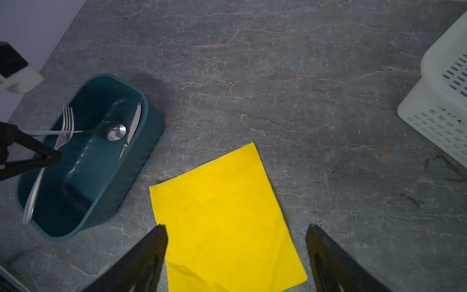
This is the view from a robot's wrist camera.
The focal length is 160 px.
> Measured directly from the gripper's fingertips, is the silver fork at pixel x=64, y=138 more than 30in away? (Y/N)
N.
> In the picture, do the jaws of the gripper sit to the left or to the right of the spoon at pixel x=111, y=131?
Right.
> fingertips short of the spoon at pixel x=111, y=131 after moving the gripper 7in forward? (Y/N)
Y.
